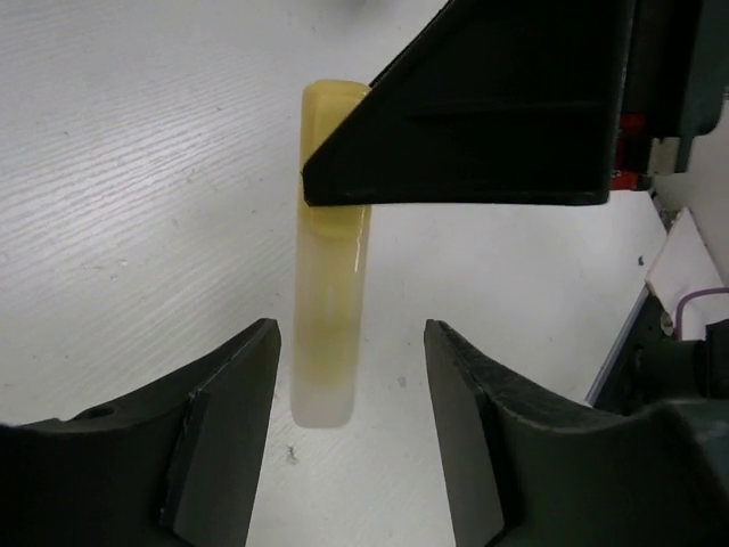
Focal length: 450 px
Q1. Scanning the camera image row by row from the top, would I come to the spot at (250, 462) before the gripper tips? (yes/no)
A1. No

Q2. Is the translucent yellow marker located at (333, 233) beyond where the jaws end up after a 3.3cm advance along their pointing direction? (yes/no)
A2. No

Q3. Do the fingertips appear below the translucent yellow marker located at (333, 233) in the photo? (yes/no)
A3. Yes

